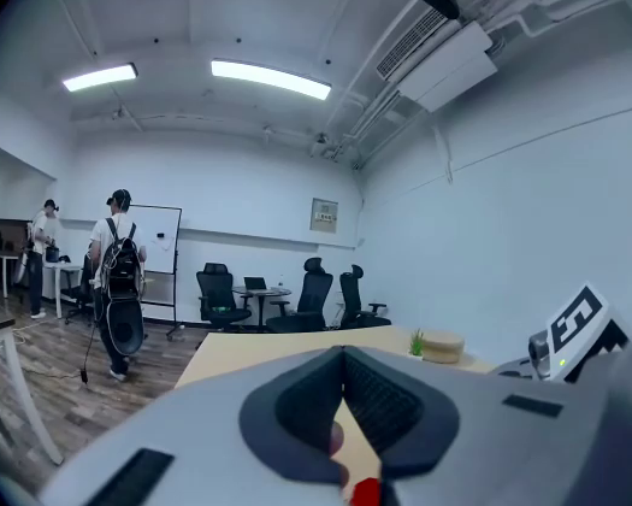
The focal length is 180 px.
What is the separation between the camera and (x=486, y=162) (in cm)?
106.3

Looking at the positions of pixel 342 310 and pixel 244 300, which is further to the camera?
pixel 342 310

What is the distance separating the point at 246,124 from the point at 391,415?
3.139m

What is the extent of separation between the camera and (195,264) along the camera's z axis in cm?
245.8

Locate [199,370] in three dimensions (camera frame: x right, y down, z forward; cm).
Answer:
(-34.8, 33.6, 43.2)

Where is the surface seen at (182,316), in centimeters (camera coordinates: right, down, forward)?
(-201.8, 92.4, 235.3)

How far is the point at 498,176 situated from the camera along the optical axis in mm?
970

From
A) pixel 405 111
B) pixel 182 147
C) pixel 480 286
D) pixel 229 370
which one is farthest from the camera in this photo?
pixel 182 147

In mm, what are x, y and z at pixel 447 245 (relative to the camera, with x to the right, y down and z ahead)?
(1250, -81, 1468)

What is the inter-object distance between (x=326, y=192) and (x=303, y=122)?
1162 millimetres

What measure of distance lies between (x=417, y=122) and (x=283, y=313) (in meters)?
2.975

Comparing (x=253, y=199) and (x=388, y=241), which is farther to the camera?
(x=253, y=199)

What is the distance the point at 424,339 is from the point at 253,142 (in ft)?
10.881

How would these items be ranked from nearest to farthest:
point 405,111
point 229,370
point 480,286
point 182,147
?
1. point 229,370
2. point 480,286
3. point 405,111
4. point 182,147

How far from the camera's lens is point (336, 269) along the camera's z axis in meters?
3.022

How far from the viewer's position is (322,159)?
298.0 centimetres

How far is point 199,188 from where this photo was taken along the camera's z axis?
244.1 cm

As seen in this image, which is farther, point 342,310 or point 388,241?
point 342,310

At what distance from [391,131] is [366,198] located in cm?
114.7

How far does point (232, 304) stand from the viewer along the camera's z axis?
2379 mm

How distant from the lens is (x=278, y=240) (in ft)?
9.235

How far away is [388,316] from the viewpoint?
2.179 m

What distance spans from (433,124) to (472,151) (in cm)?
60.1
